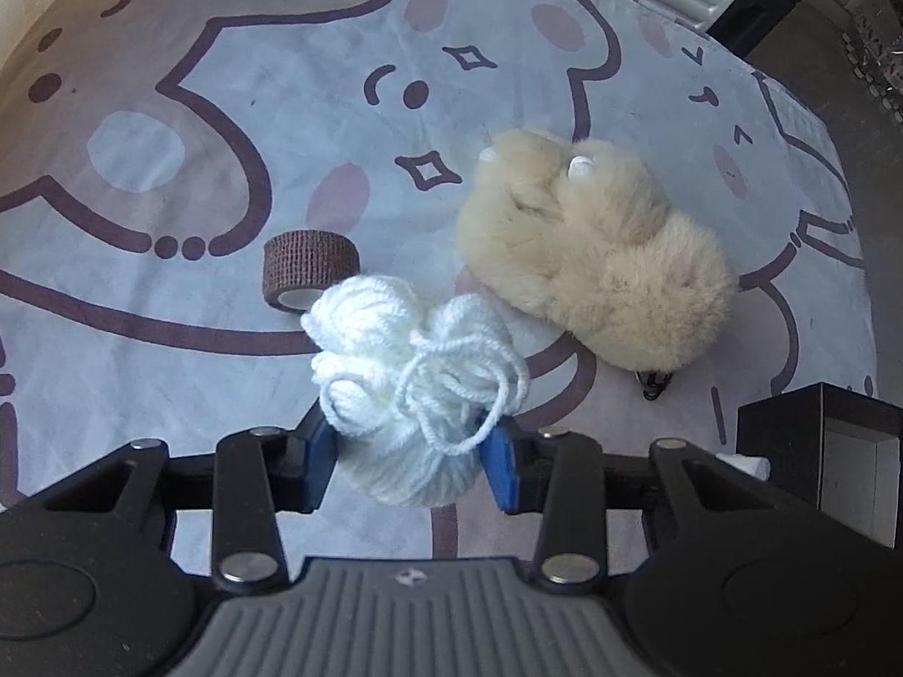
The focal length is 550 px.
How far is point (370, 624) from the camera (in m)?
0.052
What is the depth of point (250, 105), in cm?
28.6
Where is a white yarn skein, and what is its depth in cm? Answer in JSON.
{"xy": [411, 378], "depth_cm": 12.9}
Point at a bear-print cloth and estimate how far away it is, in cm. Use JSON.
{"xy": [192, 115], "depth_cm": 27.7}
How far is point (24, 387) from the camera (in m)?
0.209
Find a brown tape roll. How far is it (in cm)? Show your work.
Pixel: (309, 272)
Endpoints: (262, 272), (360, 272)
Size in pixels = 360 − 262 = 98 px
Real size ≈ 4.1 cm
Depth = focal length × real size / size in pixels = 550 × 4.1 / 98 = 23.0 cm
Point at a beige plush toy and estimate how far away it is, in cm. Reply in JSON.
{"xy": [594, 246], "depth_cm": 23.5}
